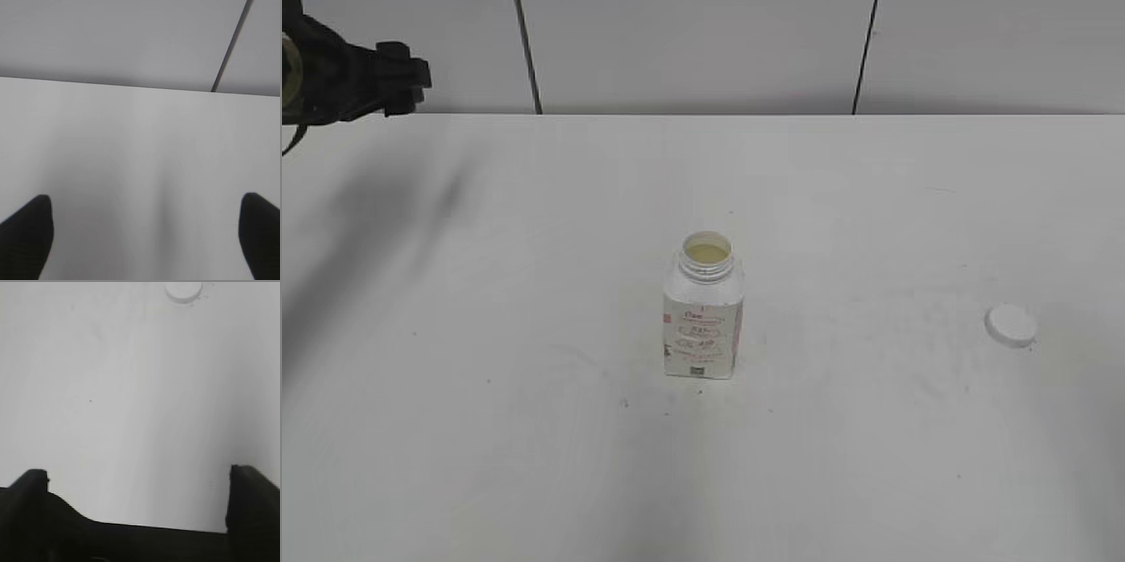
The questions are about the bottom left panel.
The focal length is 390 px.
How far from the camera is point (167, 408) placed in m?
0.395

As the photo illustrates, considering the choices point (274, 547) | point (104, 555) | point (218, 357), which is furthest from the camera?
point (218, 357)

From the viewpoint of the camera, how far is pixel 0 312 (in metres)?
0.437

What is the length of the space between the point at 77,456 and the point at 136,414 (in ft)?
0.233

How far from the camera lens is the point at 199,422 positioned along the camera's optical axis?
1.278 ft

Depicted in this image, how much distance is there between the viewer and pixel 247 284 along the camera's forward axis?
41.9 centimetres

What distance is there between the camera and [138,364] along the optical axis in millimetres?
409

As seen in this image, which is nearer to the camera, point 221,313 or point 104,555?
point 104,555

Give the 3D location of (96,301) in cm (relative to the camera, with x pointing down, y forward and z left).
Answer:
(-13.2, 43.0, 4.7)

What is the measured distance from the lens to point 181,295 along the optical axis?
1.361ft

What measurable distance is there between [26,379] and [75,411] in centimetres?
6.4

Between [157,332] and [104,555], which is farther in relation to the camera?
[157,332]

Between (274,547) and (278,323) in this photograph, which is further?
(278,323)

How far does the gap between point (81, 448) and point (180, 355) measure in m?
0.140

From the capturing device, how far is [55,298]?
1.429 feet

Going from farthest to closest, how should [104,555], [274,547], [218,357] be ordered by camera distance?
[218,357] → [104,555] → [274,547]

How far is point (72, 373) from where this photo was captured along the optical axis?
1.355 ft

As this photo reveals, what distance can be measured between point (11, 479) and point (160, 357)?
0.195 m

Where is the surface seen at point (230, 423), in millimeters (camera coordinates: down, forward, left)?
(2, 387, -89)

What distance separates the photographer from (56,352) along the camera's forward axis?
1.377 ft

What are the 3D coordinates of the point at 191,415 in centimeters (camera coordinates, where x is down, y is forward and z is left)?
(-0.6, 39.2, -5.2)

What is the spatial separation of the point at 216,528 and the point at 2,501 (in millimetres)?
299

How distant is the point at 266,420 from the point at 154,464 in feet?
0.383
